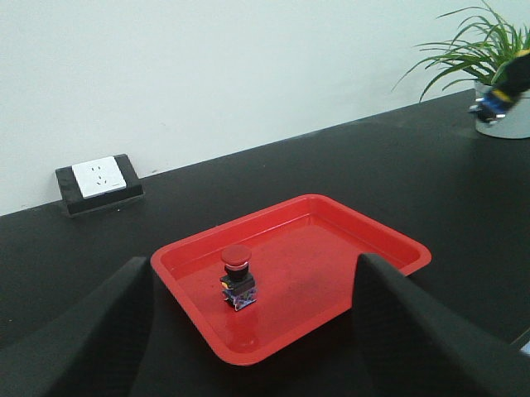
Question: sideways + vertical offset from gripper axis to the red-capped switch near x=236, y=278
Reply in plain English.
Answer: It's 0.019 meters to the left and 0.229 meters down in the gripper's frame.

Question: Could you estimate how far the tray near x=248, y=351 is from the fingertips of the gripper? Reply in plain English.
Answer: Approximately 0.378 meters.

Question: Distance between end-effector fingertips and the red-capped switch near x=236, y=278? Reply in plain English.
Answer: 0.400 meters in a straight line.

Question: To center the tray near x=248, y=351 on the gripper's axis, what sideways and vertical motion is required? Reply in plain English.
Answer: To line the gripper up with the tray near x=248, y=351 in its own frame, it should move 0.005 meters to the left and 0.277 meters down.

